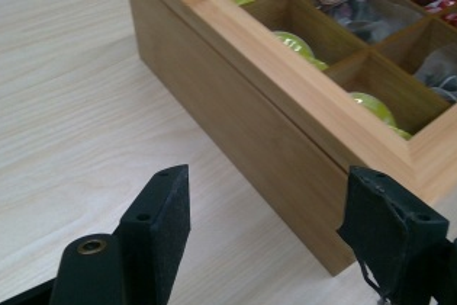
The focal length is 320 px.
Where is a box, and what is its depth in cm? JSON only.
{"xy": [274, 109], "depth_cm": 15.0}
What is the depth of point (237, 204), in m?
0.203
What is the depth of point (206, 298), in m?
0.171
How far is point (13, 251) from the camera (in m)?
0.174
